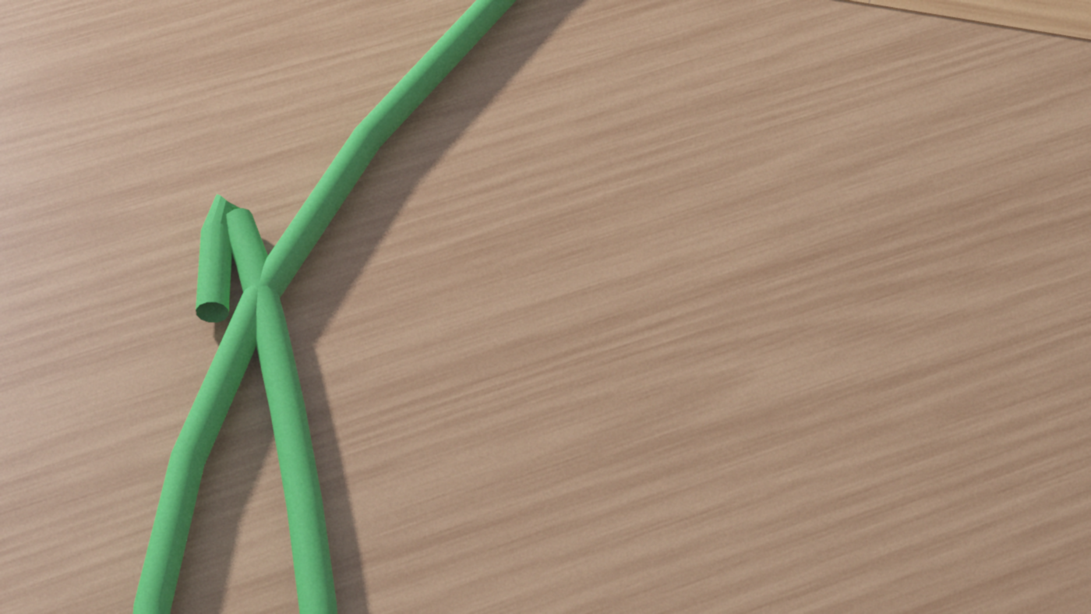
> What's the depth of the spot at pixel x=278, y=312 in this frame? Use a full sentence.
The spot at pixel x=278, y=312 appears at a camera distance of 32.2 centimetres.
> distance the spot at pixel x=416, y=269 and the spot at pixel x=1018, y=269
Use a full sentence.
The real-world distance between the spot at pixel x=416, y=269 and the spot at pixel x=1018, y=269 is approximately 10.5 centimetres.
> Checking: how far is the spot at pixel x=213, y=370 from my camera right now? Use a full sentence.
Judging by eye, the spot at pixel x=213, y=370 is 31.4 centimetres from the camera.
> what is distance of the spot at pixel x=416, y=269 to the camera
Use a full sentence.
In this image, the depth of the spot at pixel x=416, y=269 is roughly 33.4 centimetres.
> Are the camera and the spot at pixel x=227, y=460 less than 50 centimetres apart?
yes
